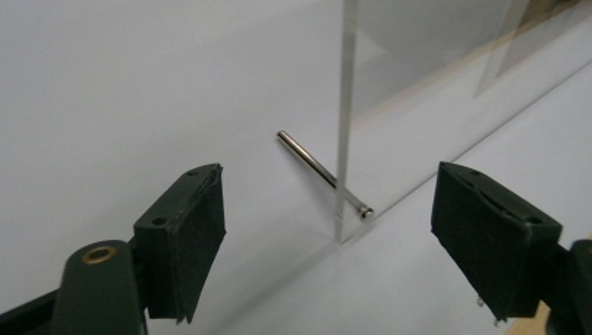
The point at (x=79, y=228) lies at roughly 0.15 metres from the camera.
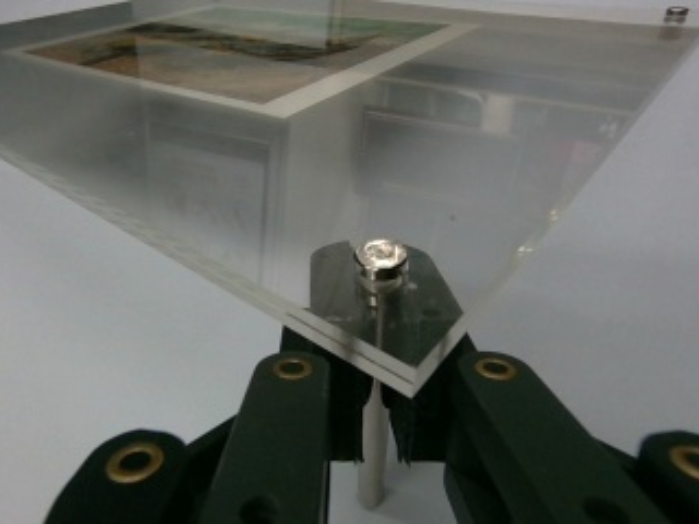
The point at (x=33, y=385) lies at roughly 0.15 metres from the camera.
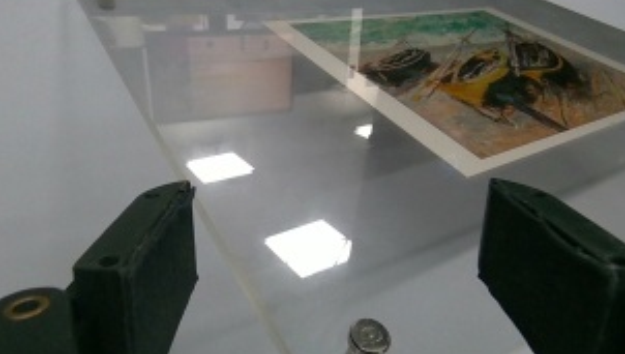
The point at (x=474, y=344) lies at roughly 0.17 metres from the camera.
